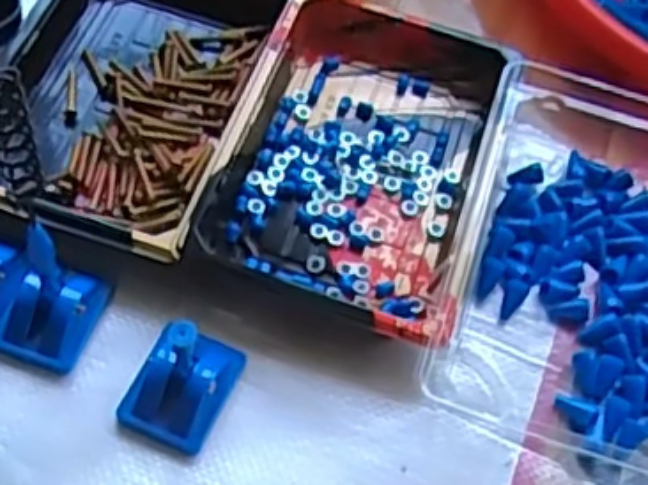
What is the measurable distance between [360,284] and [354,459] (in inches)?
2.90

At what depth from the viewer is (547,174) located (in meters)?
0.459

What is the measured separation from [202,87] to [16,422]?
0.572ft

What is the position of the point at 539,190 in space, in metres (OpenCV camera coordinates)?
(0.094, -0.023, 0.450)

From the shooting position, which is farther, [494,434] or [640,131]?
[640,131]

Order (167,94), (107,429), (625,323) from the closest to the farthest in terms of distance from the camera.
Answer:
(107,429), (625,323), (167,94)

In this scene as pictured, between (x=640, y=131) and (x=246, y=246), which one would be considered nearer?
(x=246, y=246)

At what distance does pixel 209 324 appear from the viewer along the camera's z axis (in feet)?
1.326

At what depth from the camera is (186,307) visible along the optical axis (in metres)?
0.406

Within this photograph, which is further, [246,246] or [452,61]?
[452,61]

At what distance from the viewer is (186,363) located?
0.370 m

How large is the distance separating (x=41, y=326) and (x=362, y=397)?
0.408 feet

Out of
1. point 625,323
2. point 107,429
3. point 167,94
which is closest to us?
point 107,429

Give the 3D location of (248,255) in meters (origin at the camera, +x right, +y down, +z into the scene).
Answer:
(-0.031, 0.005, 0.418)

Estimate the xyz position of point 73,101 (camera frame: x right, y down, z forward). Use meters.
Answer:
(-0.112, -0.063, 0.453)

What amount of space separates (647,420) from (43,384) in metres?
0.230

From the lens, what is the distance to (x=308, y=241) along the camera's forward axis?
42.5 centimetres

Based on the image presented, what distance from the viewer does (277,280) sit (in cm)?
41.1

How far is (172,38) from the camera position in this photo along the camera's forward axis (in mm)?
481

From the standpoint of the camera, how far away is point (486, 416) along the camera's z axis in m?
0.392

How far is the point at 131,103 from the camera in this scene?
0.453 metres

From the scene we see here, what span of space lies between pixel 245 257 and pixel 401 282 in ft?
0.213

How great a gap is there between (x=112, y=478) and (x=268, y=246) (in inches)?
4.46
